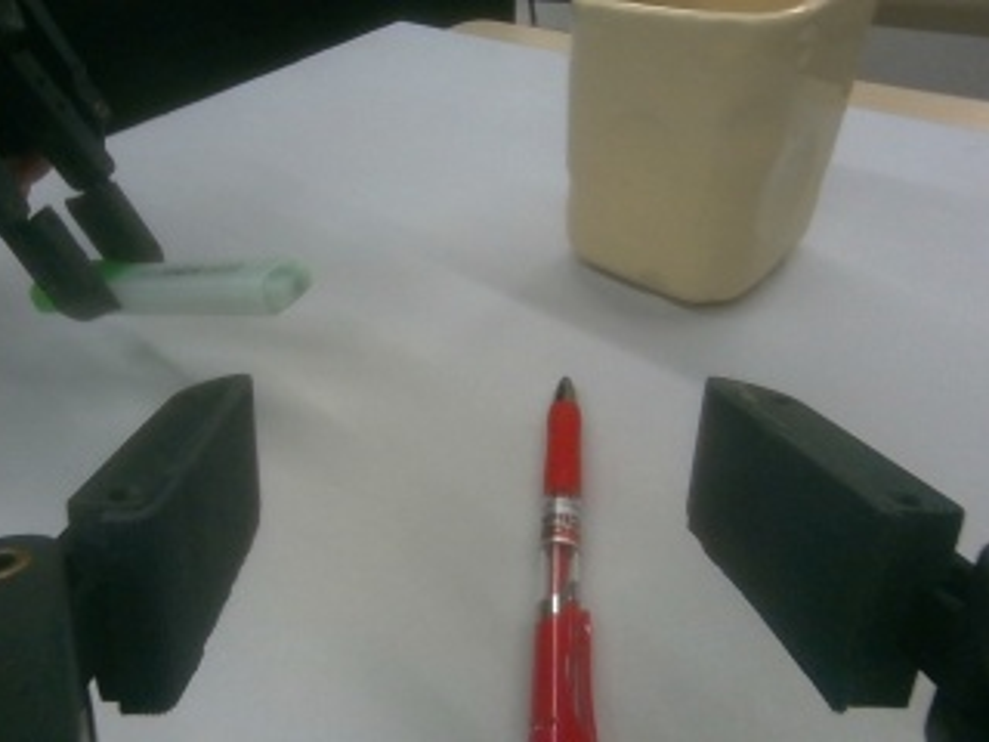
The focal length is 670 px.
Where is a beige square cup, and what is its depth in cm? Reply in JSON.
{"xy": [706, 78], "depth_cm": 21.2}
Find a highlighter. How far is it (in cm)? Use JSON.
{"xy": [258, 285], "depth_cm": 22.8}
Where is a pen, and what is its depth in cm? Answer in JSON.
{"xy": [560, 644], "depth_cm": 17.0}
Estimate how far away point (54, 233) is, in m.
0.24
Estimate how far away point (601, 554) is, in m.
0.20
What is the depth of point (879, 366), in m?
0.24
